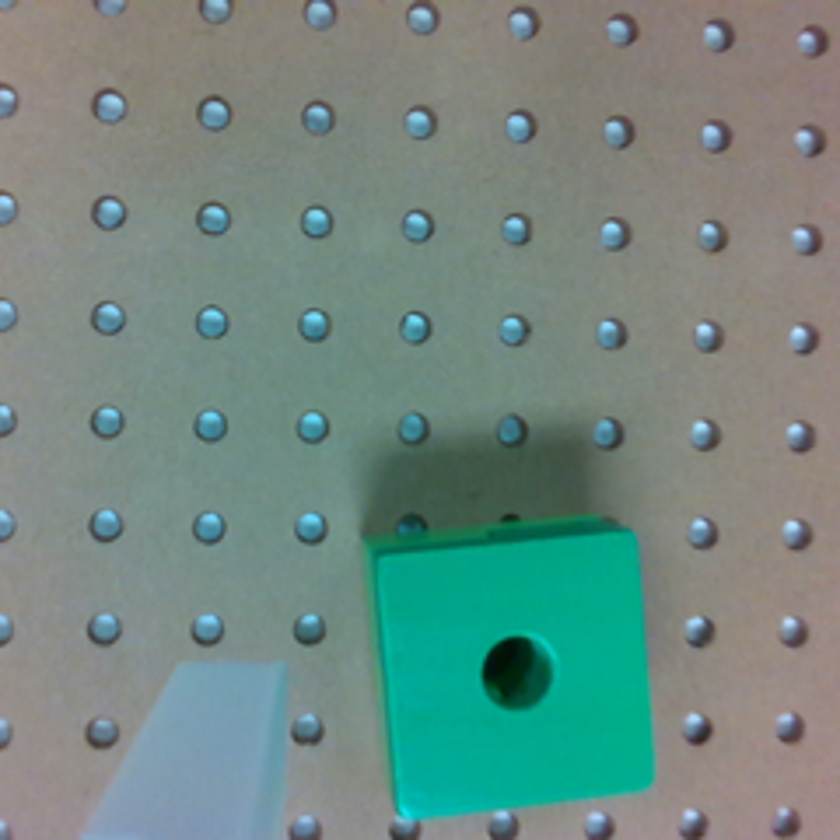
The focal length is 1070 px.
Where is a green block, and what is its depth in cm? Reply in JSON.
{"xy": [509, 624], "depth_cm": 24.3}
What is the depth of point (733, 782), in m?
0.283
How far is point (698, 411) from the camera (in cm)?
27.8
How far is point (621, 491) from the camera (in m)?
0.277
